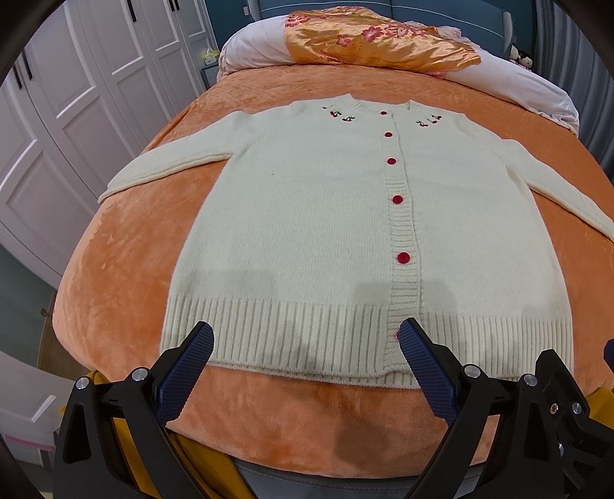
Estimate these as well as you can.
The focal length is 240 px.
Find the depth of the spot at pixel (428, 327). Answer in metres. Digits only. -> 0.184
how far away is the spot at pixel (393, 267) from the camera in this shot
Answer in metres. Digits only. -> 0.220
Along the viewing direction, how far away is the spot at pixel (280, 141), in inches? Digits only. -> 14.4
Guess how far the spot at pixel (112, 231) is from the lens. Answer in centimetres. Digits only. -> 31.6
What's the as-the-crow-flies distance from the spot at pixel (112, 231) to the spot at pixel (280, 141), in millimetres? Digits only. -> 342
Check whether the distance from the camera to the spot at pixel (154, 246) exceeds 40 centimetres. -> No
